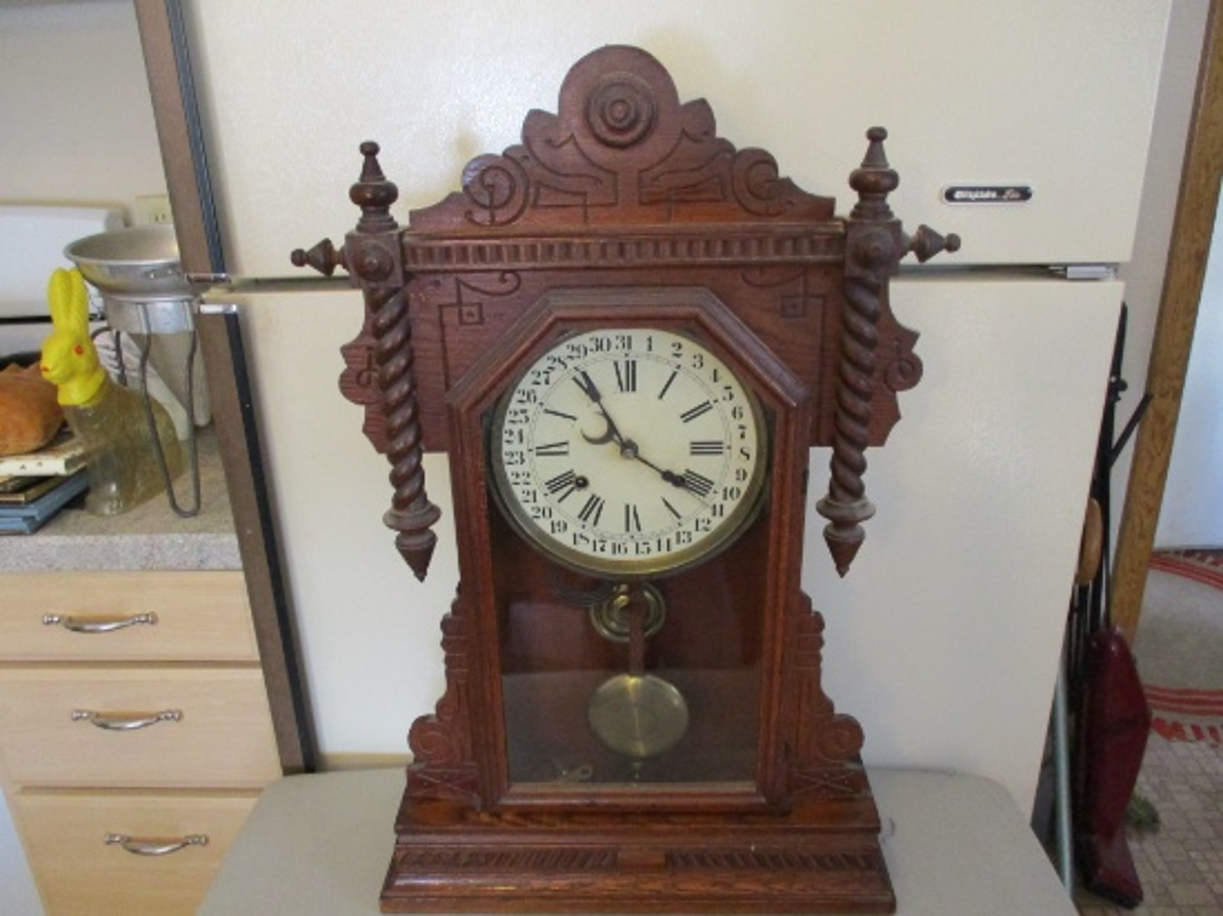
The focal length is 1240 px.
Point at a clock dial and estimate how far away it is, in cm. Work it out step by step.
Pixel: (628, 452)
Edge pixels: (492, 447), (766, 456)
Span in the image = √((766 - 492)² + (456 - 447)²) = 274 px
Real span ≈ 18.9 cm
Distance from the camera = focal length · real span / span in the image = 1240 · 18.9 / 274 = 85.5 cm
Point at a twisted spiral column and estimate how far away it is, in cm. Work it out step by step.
Pixel: (852, 423)
Edge pixels: (841, 574), (863, 279)
Span in the image = √((863 - 841)² + (574 - 279)²) = 296 px
Real span ≈ 19.9 cm
Distance from the camera = focal length · real span / span in the image = 1240 · 19.9 / 296 = 83.4 cm
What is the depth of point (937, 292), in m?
0.948
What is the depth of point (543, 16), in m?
0.886
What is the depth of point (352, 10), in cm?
89.3
